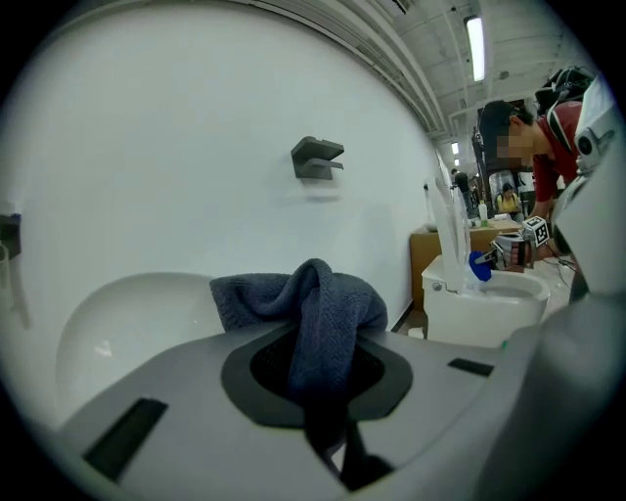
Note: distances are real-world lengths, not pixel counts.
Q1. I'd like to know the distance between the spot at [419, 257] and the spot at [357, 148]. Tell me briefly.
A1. Straight line: 873 mm.

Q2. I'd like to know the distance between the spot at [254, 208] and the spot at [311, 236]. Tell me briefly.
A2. Straight line: 197 mm.

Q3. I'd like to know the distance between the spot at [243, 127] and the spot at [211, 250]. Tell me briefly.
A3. Straight line: 371 mm.

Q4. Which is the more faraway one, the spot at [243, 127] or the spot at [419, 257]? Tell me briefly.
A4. The spot at [419, 257] is further.

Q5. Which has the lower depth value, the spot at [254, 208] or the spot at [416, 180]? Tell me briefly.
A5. Pretty sure it's the spot at [254, 208].

